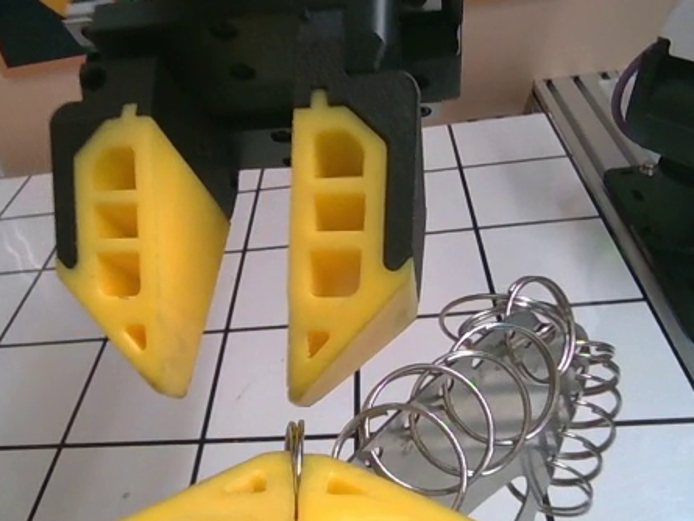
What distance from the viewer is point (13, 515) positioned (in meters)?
0.360

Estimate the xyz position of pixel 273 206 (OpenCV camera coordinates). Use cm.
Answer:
(-7.1, -5.2, 59.3)

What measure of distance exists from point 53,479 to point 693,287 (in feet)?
1.445

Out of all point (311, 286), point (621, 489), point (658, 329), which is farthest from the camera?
point (658, 329)

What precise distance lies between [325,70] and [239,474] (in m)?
0.082

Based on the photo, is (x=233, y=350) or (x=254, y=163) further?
(x=233, y=350)

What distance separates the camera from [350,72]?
0.128 meters

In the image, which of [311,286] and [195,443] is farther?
[195,443]

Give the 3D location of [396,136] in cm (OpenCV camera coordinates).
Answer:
(1.0, -2.5, 12.5)

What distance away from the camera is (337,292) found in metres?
0.138

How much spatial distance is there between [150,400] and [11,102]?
53.3 centimetres

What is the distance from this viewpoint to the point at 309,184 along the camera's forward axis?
0.127 meters

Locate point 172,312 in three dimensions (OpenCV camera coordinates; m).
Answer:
(-0.040, 0.012, 0.138)

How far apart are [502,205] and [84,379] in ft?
1.219

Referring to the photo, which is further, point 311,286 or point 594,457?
point 594,457

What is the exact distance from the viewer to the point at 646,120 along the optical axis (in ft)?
1.350

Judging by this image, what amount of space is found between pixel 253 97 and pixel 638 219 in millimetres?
419

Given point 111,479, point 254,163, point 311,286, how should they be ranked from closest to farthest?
point 311,286, point 254,163, point 111,479

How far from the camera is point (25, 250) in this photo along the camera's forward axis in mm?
590

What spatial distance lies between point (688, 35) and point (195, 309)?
0.357m

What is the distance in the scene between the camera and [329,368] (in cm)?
12.8

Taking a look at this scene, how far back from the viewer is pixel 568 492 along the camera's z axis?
33.8 cm

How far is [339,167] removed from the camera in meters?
0.135
